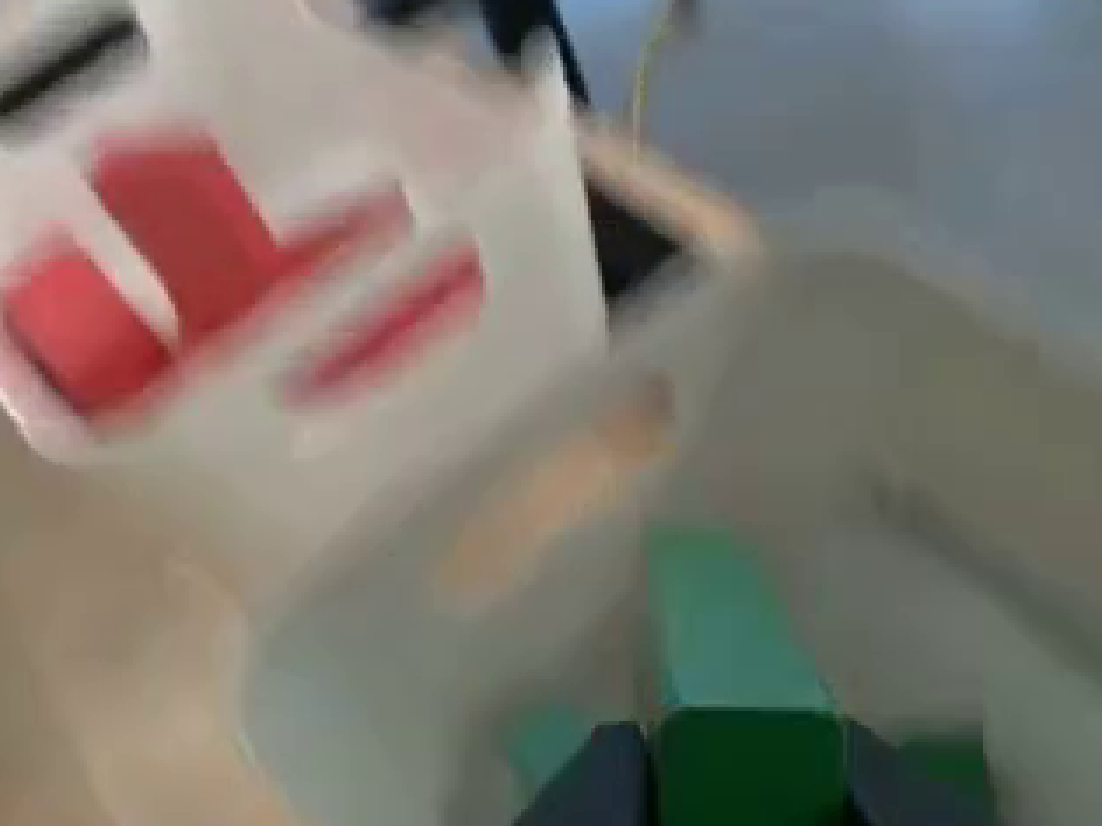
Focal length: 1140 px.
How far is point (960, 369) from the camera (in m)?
0.208
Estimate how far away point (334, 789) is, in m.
0.189
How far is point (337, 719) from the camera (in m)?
0.199
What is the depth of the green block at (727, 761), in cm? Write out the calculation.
Physical size ≈ 1.4 cm
Opposite edges: (657, 762), (842, 760)
Size in pixels = √((842 - 657)² + (762 - 760)²) = 185 px
Distance = focal length · physical size / size in pixels = 1140 · 1.4 / 185 = 8.6 cm
